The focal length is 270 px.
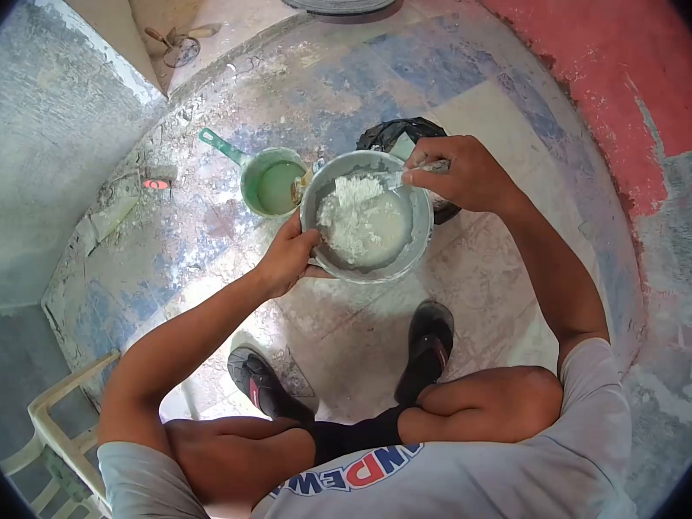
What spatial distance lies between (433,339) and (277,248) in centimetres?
41.4

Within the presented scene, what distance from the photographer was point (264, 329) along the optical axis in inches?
23.74

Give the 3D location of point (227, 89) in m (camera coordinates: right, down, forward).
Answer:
(-0.329, -0.466, 0.569)

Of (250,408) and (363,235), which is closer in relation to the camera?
(363,235)

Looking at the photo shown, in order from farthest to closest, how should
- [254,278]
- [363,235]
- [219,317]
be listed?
[363,235], [254,278], [219,317]

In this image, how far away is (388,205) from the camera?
17.66 inches

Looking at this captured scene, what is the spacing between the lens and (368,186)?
0.33m

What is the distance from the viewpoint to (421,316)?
57.9 centimetres

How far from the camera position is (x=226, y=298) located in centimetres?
30.7

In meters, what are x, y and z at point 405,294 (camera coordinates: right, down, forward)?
(0.139, 0.082, 0.608)

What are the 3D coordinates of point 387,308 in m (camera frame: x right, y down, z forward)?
(0.095, 0.114, 0.606)

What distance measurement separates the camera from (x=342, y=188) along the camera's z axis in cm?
33.2

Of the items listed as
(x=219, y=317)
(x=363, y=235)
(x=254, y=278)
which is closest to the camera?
(x=219, y=317)

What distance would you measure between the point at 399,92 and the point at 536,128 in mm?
460

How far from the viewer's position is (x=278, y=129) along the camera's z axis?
58.4cm

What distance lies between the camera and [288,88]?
57.8cm

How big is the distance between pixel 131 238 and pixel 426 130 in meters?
0.81

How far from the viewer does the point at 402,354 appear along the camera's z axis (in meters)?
0.61

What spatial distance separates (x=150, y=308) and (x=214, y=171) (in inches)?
16.79

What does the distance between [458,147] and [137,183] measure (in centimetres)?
79.6

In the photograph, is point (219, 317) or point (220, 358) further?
point (220, 358)

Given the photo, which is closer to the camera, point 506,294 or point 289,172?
point 289,172

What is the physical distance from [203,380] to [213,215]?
449 millimetres
